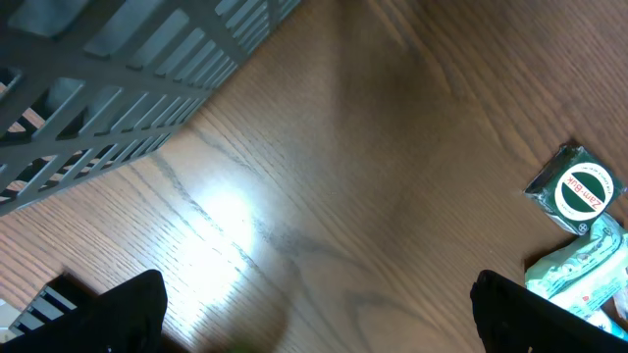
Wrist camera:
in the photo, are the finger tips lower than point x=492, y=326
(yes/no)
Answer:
No
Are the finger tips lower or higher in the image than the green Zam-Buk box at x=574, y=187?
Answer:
Lower
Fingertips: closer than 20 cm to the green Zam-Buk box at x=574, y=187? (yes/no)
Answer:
No
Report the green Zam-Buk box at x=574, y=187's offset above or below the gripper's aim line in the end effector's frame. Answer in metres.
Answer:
0.068 m down
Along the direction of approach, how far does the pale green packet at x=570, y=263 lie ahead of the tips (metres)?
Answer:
0.167 m
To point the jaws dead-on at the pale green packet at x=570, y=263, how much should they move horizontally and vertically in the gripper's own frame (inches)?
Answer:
9.7 in to the right; 5.4 in down
